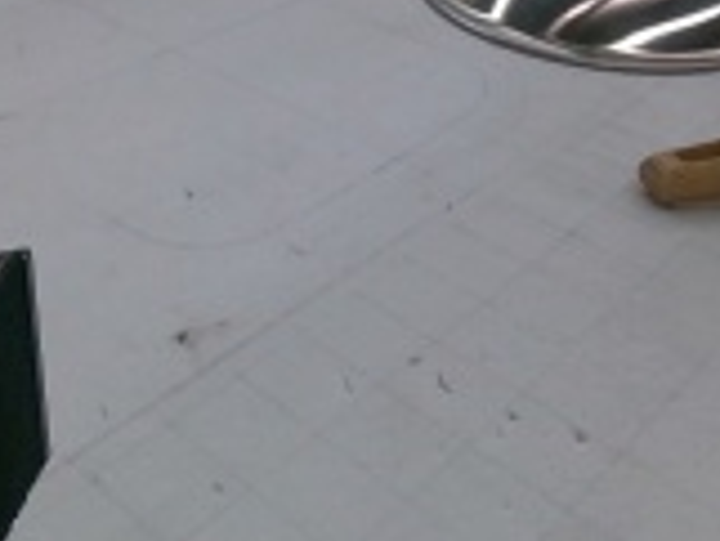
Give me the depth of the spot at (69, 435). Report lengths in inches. 7.7 inches
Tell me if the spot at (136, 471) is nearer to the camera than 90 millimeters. No
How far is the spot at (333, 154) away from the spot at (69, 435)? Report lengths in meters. 0.131 meters
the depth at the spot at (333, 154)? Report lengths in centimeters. 29.4 centimeters
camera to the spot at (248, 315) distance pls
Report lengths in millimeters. 230 millimeters
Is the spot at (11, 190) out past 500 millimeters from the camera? No
